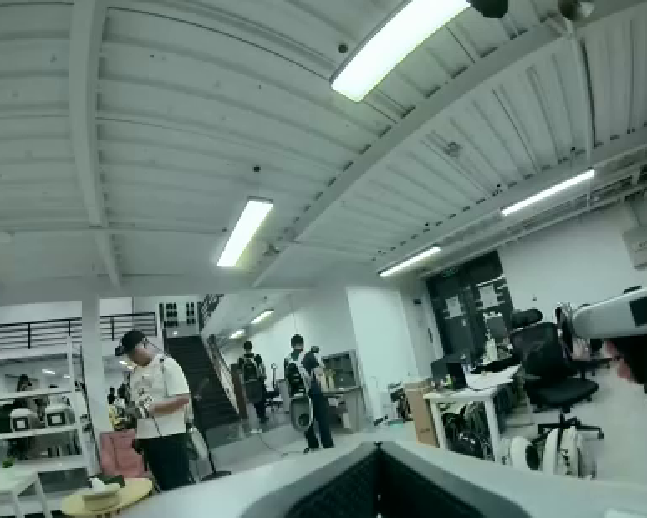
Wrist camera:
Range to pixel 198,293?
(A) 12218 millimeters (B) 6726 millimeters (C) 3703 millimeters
C
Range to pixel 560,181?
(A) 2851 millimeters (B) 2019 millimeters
B
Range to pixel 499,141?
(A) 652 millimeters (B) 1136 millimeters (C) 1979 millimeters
C
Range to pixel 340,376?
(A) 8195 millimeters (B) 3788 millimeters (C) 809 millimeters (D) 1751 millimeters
B
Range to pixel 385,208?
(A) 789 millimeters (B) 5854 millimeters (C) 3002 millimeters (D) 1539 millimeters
C
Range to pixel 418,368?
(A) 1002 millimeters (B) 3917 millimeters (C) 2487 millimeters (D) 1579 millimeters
B
